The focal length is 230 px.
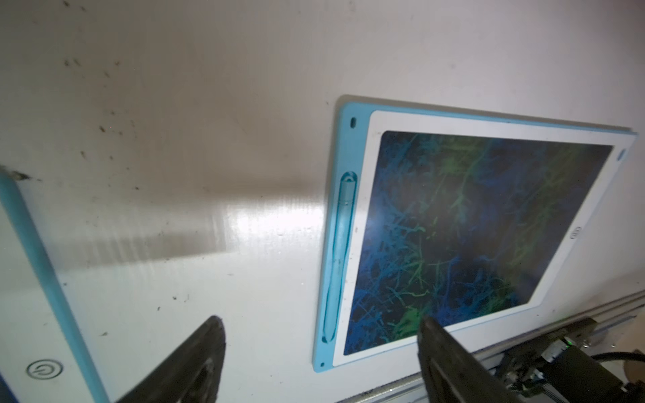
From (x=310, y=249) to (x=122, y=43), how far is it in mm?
118

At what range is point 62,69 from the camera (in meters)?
0.077

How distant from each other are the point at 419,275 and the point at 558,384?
33.1 centimetres

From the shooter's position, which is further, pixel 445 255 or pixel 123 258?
pixel 445 255

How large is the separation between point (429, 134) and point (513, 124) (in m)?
0.066

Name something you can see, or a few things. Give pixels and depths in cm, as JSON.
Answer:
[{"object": "blue stylus", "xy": [340, 251], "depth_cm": 14.0}]

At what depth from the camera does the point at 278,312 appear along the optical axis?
149 mm

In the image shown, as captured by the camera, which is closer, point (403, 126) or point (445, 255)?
point (403, 126)

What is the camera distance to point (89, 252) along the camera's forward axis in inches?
3.94

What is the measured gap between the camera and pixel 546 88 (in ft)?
0.480

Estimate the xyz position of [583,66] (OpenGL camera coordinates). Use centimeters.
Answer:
(17.4, 8.3, -14.9)

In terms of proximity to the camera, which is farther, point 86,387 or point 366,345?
point 366,345

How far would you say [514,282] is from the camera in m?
0.226

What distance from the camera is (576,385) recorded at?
0.294 metres

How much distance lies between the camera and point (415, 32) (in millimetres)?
108

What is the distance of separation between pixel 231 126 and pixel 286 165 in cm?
3.0

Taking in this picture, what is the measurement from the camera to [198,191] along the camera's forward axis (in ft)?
0.345

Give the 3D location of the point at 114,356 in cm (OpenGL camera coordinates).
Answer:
(-11.4, -8.1, -12.3)
